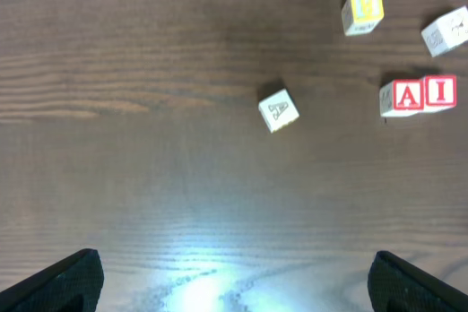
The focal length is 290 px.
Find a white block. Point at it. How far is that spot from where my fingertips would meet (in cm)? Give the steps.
Where the fingertips would meet: pixel (229, 264), depth ≈ 9.5 cm
White block: pixel (370, 13), depth ≈ 28.3 cm
Forward = object depth − fingertip depth = 28.3 − 9.5 = 18.8 cm
Right of the fingertips ≈ 13.6 cm
Down from the fingertips ≈ -17.9 cm
Straight-line distance = √(forward² + right² + down²) = √(18.8² + 13.6² + (-17.9)²) = 29.3 cm
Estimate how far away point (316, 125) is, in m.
0.314
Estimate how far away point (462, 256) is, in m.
0.302
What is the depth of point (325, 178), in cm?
31.3
